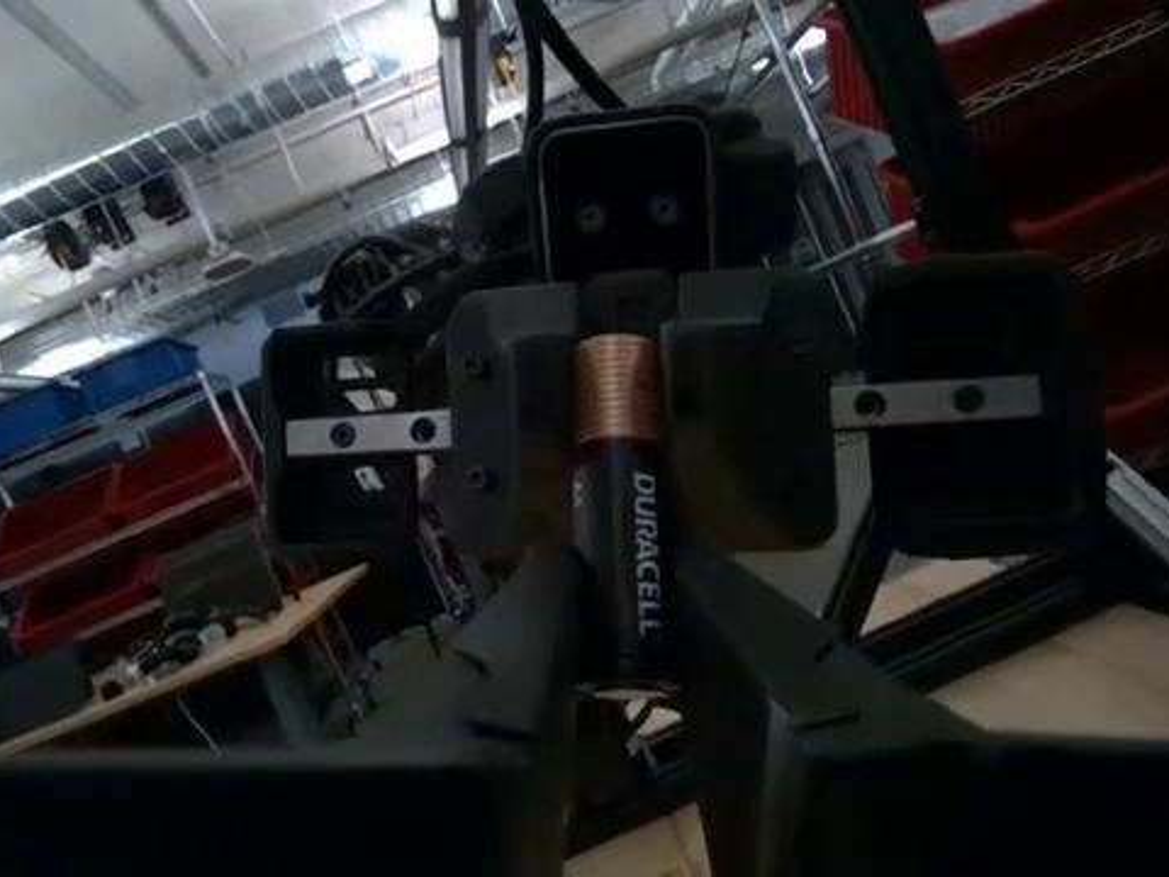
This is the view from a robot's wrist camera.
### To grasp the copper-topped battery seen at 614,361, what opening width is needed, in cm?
1.2 centimetres.

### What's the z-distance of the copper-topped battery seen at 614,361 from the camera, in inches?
4.5 inches.

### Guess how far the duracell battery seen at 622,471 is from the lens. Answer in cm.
10.7 centimetres.

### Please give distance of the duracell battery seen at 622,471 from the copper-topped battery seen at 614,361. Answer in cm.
1.8 centimetres.

